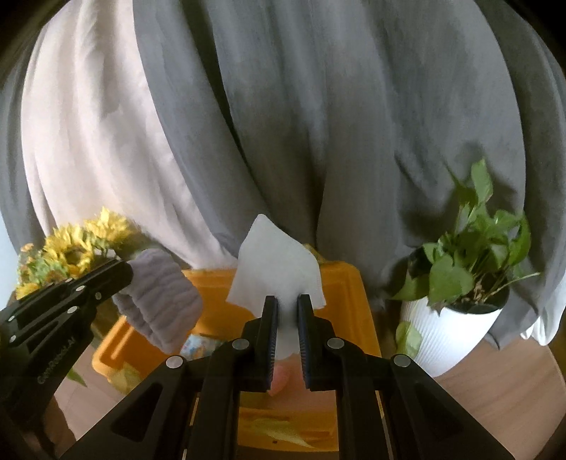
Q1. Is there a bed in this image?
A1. Nope.

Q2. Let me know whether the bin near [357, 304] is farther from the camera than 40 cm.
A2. Nope.

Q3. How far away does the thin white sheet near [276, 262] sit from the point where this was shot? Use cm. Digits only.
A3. 12.5

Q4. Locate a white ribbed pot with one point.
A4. [456, 329]

